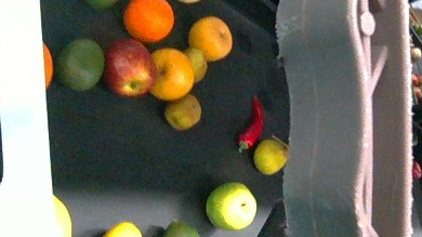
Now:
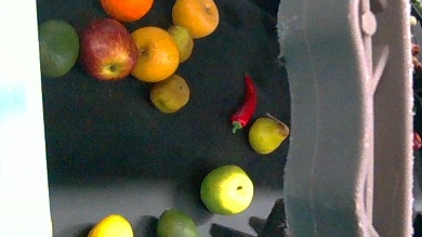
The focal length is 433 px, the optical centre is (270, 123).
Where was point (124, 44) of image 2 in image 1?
[145, 64]
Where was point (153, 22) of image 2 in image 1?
[171, 44]
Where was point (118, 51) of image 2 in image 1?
[139, 70]
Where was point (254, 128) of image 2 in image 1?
[260, 149]
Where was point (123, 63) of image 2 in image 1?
[143, 81]
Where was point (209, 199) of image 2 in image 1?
[213, 214]
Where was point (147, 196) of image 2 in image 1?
[157, 207]
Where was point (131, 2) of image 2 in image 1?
[153, 25]
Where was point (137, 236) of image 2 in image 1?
out of view
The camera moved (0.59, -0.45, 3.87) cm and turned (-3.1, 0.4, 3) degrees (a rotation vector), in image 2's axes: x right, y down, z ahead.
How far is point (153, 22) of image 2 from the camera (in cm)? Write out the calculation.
Match in image 1: (171, 44)
Lens distortion: small
Without the rotation = (171, 44) rotated by (3.1, -0.4, -3) degrees = (162, 25)
Disparity in x = 162 - 153 = 9 px, too small to triangulate
Depth by eye ≈ 72.7 cm
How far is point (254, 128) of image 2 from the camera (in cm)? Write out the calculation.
Match in image 1: (260, 149)
Lens distortion: small
Without the rotation = (260, 149) rotated by (3.1, -0.4, -3) degrees = (258, 126)
Disparity in x = 258 - 254 = 4 px, too small to triangulate
Depth by eye ≈ 84.6 cm
